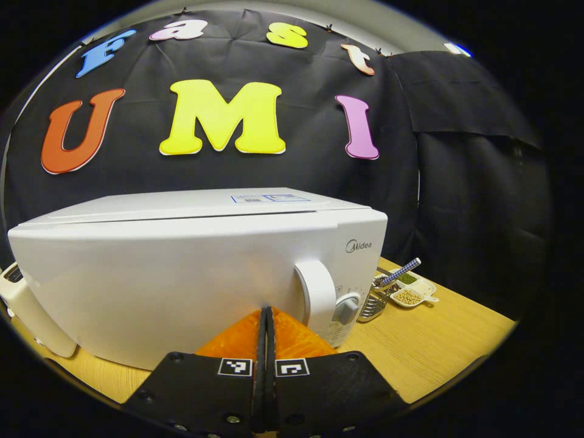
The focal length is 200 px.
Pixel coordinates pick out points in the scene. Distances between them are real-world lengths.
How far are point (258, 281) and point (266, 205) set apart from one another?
6.8 cm

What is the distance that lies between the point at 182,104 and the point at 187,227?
49.3cm

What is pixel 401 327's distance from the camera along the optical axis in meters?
0.261

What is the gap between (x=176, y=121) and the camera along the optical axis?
1.218 feet

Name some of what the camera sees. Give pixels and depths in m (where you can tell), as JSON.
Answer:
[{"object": "white toaster", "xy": [38, 309]}, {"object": "white microwave", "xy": [175, 267], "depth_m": 0.100}, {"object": "white handle", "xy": [316, 295], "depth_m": 0.120}, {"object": "knob", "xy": [347, 307], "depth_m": 0.164}]

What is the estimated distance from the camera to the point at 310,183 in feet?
1.820

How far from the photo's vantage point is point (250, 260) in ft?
0.389

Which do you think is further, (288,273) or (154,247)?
(288,273)

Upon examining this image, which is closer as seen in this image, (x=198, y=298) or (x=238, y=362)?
(x=238, y=362)

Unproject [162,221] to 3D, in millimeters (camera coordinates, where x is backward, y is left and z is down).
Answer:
(-101, 80, 2)

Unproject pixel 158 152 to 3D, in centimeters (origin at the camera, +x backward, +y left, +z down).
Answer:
(-36.6, 31.9, -18.8)

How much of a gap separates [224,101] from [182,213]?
481 mm

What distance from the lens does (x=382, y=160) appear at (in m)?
0.675

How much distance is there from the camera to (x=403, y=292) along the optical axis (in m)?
0.359

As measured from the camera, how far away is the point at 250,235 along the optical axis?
0.115 metres

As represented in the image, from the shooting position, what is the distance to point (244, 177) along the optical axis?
0.477 m

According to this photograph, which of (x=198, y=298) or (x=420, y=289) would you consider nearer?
(x=198, y=298)

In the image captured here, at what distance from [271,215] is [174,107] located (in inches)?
19.38
